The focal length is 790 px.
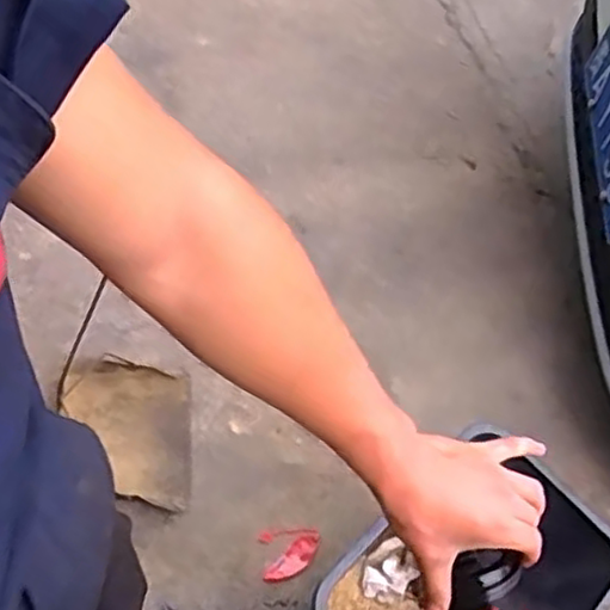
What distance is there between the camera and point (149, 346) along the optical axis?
161.3 cm

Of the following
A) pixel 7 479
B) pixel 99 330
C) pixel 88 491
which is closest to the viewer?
pixel 7 479

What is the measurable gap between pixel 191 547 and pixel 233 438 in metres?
0.231

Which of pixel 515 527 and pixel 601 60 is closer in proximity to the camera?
pixel 515 527

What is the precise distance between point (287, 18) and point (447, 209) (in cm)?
73.6

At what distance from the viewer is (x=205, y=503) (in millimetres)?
1504

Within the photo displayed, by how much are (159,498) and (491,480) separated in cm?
100.5

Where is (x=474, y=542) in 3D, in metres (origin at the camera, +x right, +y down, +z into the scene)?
(0.123, 0.173, 0.578)

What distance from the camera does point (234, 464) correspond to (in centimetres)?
155.3

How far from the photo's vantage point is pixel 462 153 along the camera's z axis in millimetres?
2120

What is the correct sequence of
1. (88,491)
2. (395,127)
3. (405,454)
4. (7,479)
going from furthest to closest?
(395,127) > (405,454) > (88,491) > (7,479)

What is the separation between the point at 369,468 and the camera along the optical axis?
550 mm

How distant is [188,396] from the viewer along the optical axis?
5.234 feet

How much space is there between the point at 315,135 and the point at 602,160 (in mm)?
740

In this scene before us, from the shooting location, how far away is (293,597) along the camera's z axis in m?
1.465

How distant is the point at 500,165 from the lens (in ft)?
6.943

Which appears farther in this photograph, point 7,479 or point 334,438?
point 334,438

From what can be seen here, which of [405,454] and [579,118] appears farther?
[579,118]

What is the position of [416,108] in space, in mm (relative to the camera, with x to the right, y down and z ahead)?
(295, -530, 2144)

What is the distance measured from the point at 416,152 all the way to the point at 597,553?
1.219 meters

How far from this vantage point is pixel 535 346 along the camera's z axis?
1837 millimetres

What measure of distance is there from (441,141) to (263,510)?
1120 mm

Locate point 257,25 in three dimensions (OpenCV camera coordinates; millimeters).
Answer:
(-138, -786, 2225)
